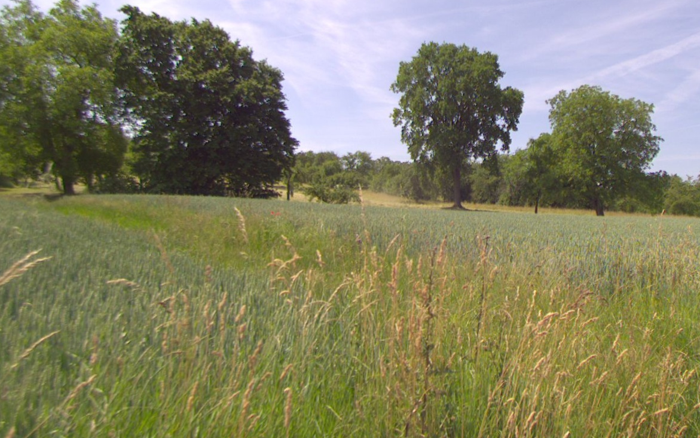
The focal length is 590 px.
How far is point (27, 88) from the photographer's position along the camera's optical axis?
1578 inches

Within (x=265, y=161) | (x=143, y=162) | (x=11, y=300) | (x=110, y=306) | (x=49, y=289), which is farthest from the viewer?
(x=265, y=161)

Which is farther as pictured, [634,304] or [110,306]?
[634,304]

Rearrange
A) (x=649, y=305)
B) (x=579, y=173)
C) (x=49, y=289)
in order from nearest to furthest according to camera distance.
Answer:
1. (x=49, y=289)
2. (x=649, y=305)
3. (x=579, y=173)

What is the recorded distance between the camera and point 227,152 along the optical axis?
4233 centimetres

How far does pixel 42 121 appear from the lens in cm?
4084

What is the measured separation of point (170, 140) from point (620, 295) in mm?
37242

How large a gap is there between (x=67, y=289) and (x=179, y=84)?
39021 mm

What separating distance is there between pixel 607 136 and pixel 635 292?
64.2m

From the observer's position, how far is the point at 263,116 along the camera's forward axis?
43.0m

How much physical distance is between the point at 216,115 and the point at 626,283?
37.3 m

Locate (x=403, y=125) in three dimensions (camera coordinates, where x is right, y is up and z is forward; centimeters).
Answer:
(676, 1120, 7364)

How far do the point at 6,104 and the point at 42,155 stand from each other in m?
3.81

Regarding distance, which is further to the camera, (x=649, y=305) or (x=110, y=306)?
(x=649, y=305)

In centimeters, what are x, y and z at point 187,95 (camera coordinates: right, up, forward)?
(-1050, 783, 4068)

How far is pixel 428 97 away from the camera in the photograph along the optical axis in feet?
223

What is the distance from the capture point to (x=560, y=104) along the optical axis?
68325 millimetres

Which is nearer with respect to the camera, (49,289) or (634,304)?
(49,289)

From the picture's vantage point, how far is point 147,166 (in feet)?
133

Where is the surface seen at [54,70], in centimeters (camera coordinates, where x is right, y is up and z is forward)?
(-1793, 876, 3900)

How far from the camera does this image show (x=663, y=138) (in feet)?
211

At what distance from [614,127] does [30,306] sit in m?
68.7

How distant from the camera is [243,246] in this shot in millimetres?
8999
